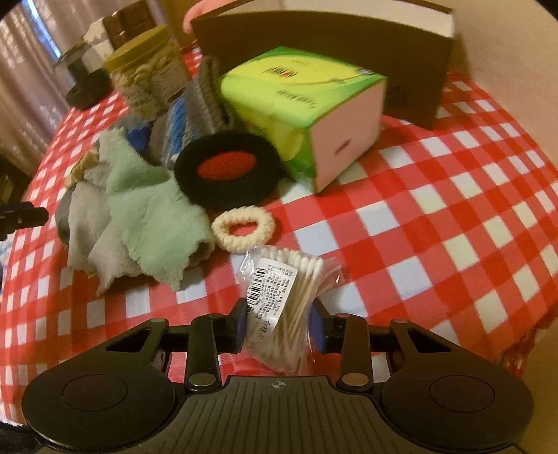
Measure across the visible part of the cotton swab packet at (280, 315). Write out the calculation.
Real size ≈ 7.1 cm
Edge pixels: (268, 366), (296, 250)
Apparent size = √((296 - 268)² + (366 - 250)²) = 119 px
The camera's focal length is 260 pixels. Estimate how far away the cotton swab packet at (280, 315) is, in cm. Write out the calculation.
Depth = focal length · real size / apparent size = 260 · 7.1 / 119 = 15.5 cm
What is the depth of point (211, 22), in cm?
24.9
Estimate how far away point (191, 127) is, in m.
0.233
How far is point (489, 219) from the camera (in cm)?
18.2
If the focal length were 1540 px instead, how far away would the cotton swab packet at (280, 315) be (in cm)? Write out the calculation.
Depth = focal length · real size / apparent size = 1540 · 7.1 / 119 = 91.9 cm
